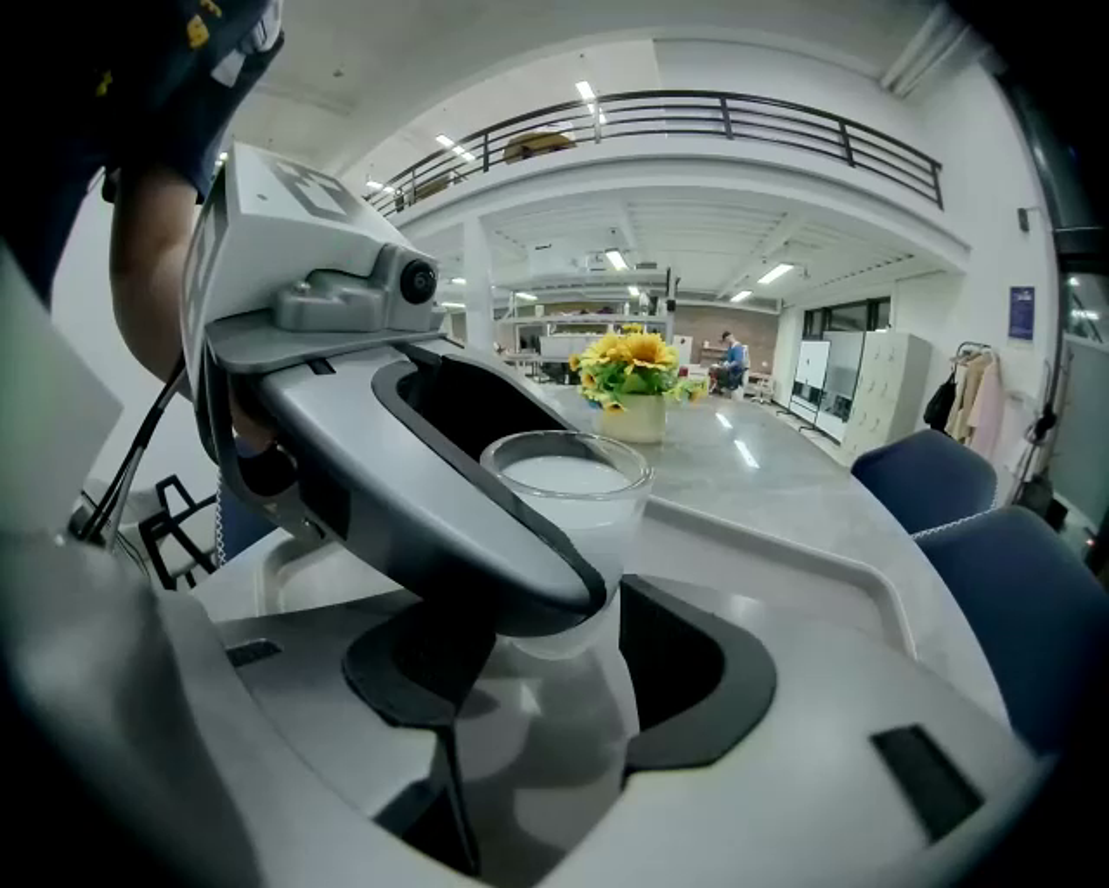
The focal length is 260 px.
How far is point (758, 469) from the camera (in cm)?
31.8
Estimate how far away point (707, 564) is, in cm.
15.4
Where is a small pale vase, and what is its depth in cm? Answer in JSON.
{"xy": [642, 424], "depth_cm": 39.5}
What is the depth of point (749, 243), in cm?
257.0
